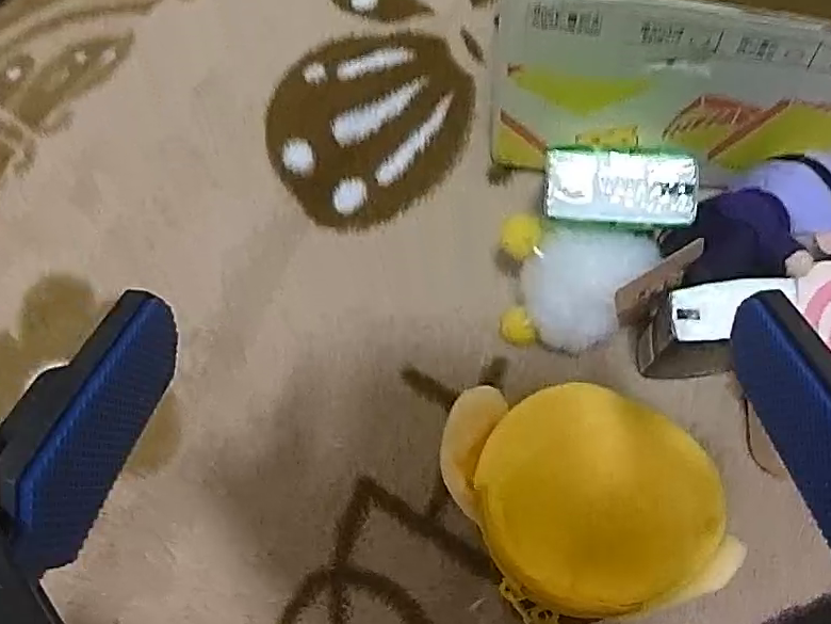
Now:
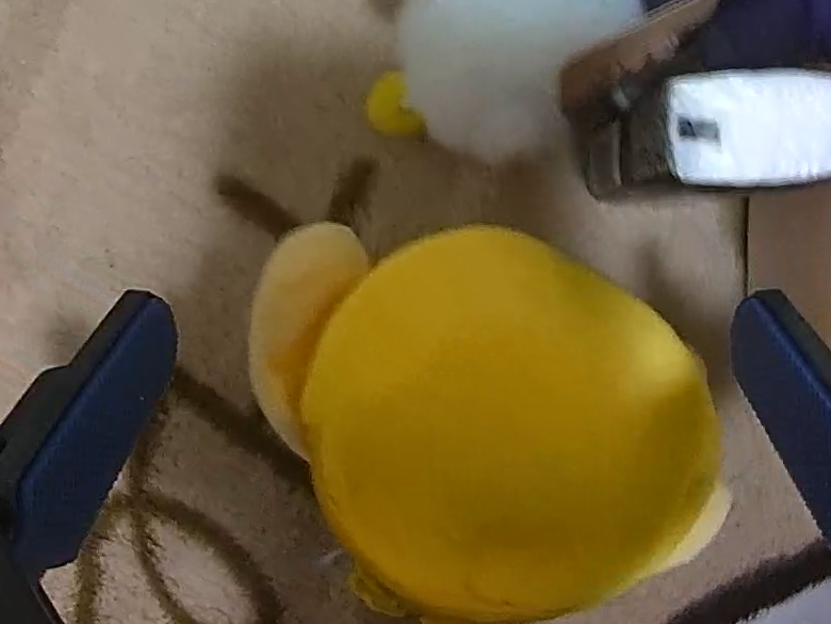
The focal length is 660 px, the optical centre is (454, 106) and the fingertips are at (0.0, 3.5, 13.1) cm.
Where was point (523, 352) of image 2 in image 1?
[601, 441]
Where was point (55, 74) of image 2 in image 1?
[283, 302]
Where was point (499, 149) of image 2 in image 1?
[582, 348]
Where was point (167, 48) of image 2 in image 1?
[364, 290]
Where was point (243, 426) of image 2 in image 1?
[421, 520]
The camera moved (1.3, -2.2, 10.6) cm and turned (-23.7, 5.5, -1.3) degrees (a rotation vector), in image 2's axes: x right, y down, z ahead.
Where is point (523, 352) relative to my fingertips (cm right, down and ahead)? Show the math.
Same point in image 1: (601, 441)
Lens distortion: too large to triangulate
Depth ≈ 11.5 cm
Right of the camera ≈ 1.3 cm
Down from the camera ≈ 4.5 cm
From the fingertips = (right, down, depth) - fingertips = (1.3, 4.5, 11.5) - (0.0, 3.5, 13.1) = (1.3, 1.0, -1.6) cm
If I closed now, would that point be between the fingertips? yes
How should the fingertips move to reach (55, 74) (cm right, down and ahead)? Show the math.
Same point in image 1: (283, 302)
Lens distortion: too large to triangulate
Depth ≈ 16.0 cm
Right of the camera ≈ -11.2 cm
Down from the camera ≈ -0.9 cm
From the fingertips = (right, down, depth) - fingertips = (-11.2, -0.9, 16.0) - (0.0, 3.5, 13.1) = (-11.2, -4.4, 2.9) cm
If I closed now, would that point be between the fingertips? no
